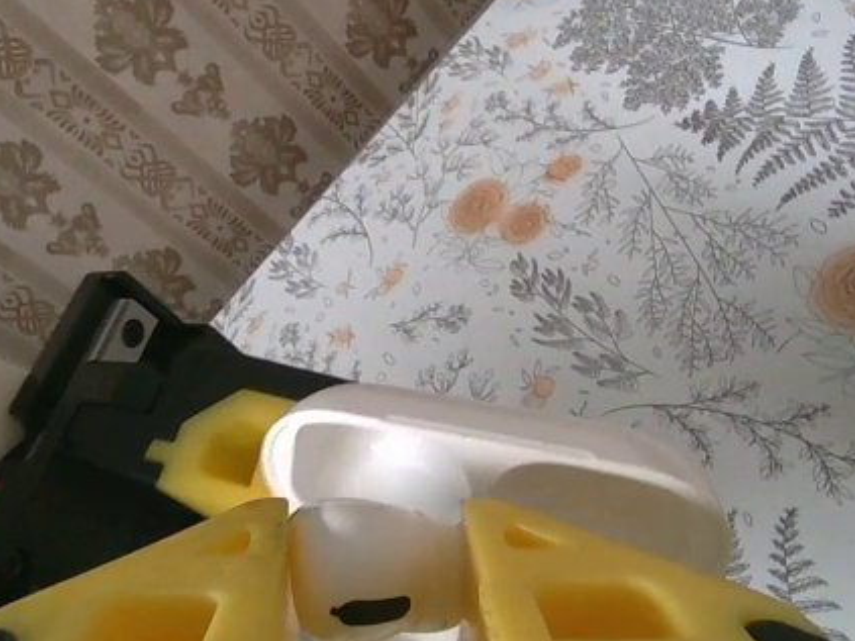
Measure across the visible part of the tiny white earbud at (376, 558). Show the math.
Physical size ≈ 1.3 cm
Opposite edges: (376, 504), (376, 639)
Apparent size = 639 − 504 = 135 px
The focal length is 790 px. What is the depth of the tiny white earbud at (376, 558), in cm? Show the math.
Depth = focal length × physical size / apparent size = 790 × 1.3 / 135 = 7.6 cm
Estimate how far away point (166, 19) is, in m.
0.573
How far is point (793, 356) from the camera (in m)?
0.304
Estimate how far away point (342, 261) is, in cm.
52.4
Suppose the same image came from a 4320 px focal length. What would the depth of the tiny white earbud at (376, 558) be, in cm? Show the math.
Depth = focal length × physical size / apparent size = 4320 × 1.3 / 135 = 41.6 cm
